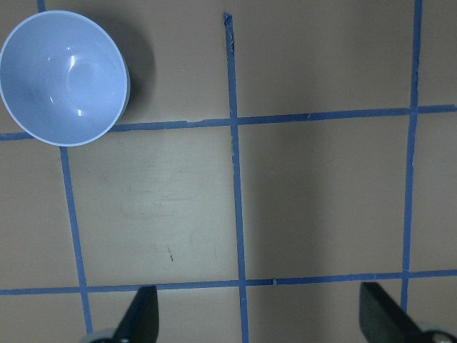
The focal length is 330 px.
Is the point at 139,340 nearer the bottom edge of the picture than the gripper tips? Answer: yes
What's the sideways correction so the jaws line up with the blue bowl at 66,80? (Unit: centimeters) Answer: left 23.2 centimeters
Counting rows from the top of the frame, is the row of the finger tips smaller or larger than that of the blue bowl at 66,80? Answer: larger
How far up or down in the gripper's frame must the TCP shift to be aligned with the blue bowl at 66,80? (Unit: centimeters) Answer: up 14.7 centimeters
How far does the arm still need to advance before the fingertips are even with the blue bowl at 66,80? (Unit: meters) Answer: 0.295 meters
